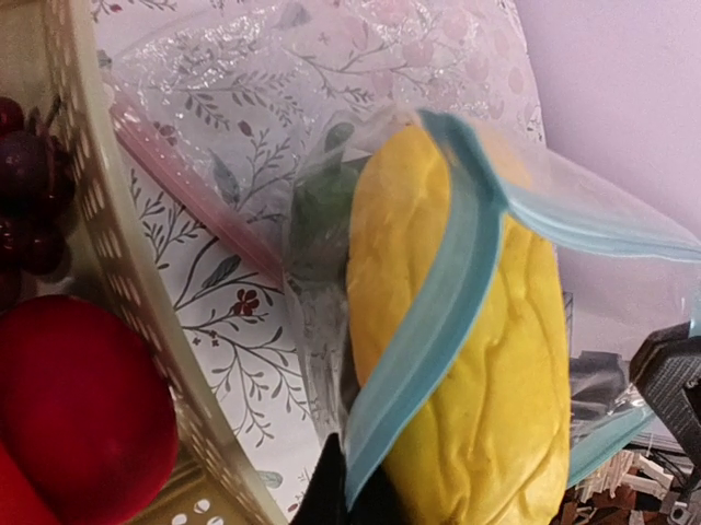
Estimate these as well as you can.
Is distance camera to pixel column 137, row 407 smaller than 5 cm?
no
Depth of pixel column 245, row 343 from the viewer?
19.3 cm
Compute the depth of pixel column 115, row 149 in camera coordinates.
7.8 cm
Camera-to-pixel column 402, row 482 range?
6.3 cm
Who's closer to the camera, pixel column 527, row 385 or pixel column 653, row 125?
pixel column 527, row 385
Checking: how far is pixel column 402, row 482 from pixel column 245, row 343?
14.5 cm
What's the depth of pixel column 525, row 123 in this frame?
44.6 cm
